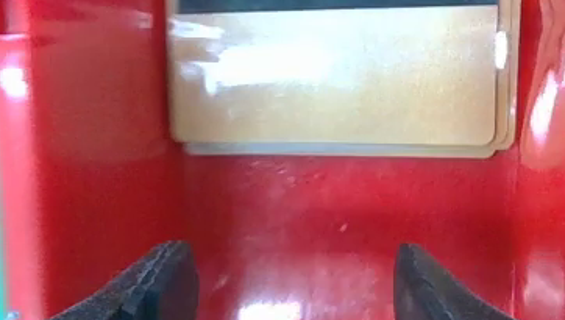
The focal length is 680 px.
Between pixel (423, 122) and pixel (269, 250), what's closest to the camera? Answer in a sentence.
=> Looking at pixel (423, 122) and pixel (269, 250), what sits nearer the lens is pixel (423, 122).
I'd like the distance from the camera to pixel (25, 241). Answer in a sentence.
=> The depth of pixel (25, 241) is 0.138 m.
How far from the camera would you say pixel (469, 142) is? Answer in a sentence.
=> Relative to the camera, pixel (469, 142) sits at a depth of 0.172 m.
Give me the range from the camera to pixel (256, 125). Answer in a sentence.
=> The range from the camera to pixel (256, 125) is 0.181 m.
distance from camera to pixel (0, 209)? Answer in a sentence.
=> The distance from the camera to pixel (0, 209) is 0.138 m.
